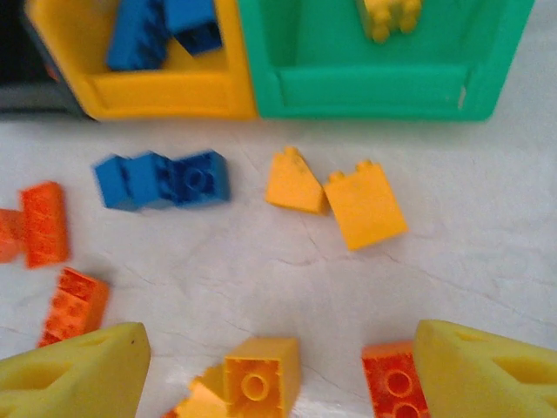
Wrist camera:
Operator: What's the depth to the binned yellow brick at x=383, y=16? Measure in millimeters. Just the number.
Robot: 183
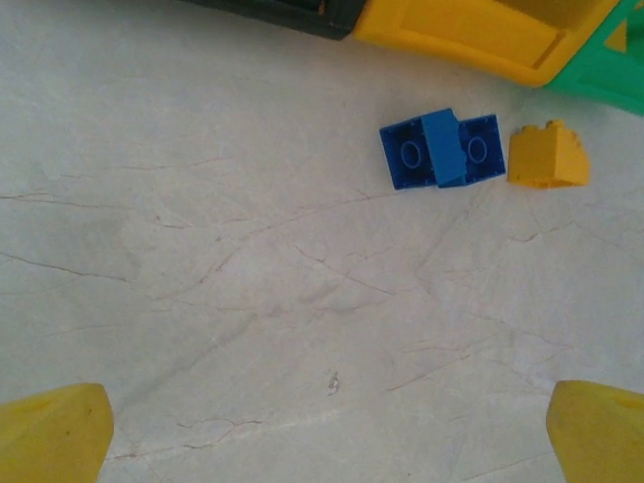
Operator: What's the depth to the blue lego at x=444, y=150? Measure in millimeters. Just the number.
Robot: 196
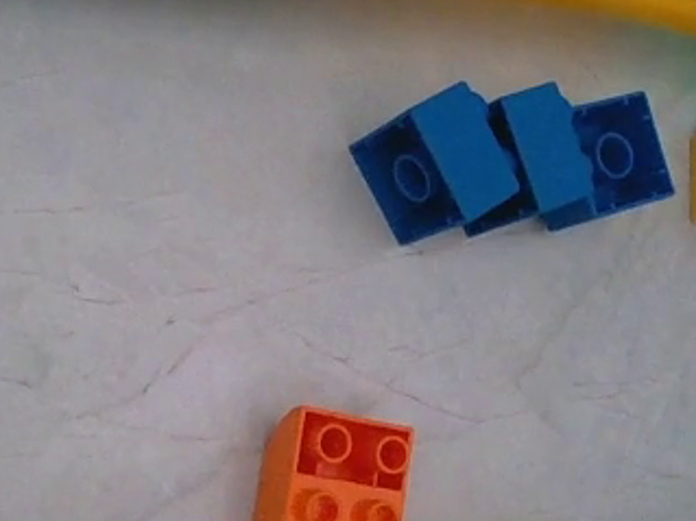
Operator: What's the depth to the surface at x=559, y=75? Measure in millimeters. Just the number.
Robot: 285
